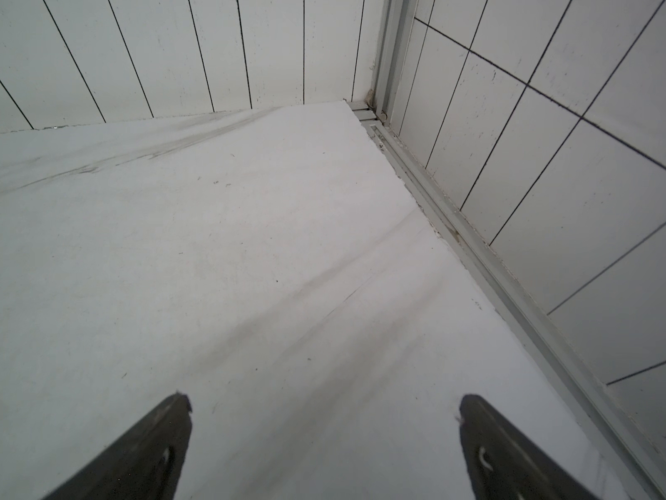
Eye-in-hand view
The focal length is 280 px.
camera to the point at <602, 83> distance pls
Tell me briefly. Somewhere near 19.5 cm.
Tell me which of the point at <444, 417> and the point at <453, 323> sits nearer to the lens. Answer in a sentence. The point at <444, 417> is nearer.
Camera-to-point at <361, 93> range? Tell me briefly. Close to 42.0 cm.
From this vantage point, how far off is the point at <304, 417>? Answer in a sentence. It's about 15.4 cm away.
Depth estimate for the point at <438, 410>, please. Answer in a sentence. It's roughly 16.2 cm from the lens.
